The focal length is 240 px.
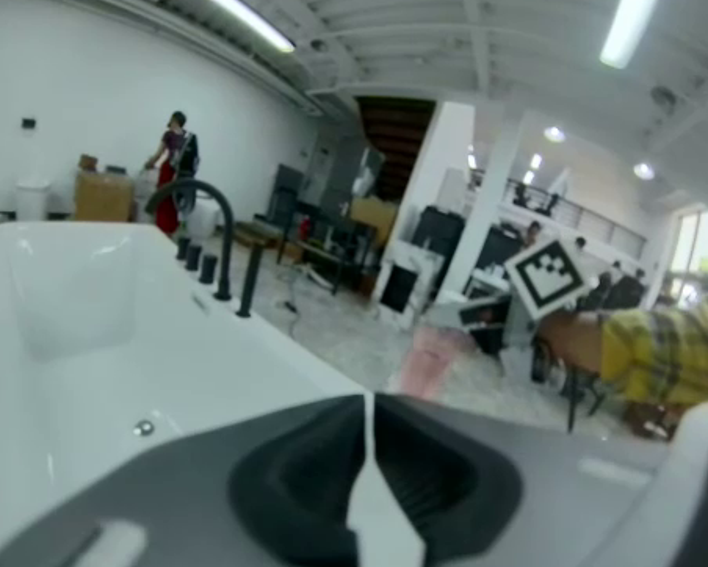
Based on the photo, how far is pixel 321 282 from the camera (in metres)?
2.629

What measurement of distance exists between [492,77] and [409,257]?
228.2cm

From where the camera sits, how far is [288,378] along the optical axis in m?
0.452

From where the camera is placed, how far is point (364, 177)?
3.243 m

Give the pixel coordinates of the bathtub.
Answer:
(52,348)

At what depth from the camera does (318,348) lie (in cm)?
153.3

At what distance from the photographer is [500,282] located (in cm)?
198.3

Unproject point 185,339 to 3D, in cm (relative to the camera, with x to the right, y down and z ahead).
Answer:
(-51.0, 17.0, 62.8)

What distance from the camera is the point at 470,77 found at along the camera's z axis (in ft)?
6.428

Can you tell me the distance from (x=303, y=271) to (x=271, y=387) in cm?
241.0

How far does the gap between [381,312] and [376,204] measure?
1.376 m

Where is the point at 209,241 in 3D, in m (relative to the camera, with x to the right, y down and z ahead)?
(-1.957, -0.550, 2.900)

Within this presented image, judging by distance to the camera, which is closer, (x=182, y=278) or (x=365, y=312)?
(x=182, y=278)

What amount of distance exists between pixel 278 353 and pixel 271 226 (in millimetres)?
4103

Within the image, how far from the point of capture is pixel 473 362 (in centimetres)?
201.1

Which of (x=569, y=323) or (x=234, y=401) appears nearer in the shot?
(x=569, y=323)

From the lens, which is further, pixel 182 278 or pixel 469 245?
pixel 469 245

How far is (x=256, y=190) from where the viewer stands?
394.5cm

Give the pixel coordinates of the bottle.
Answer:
[425, 367]
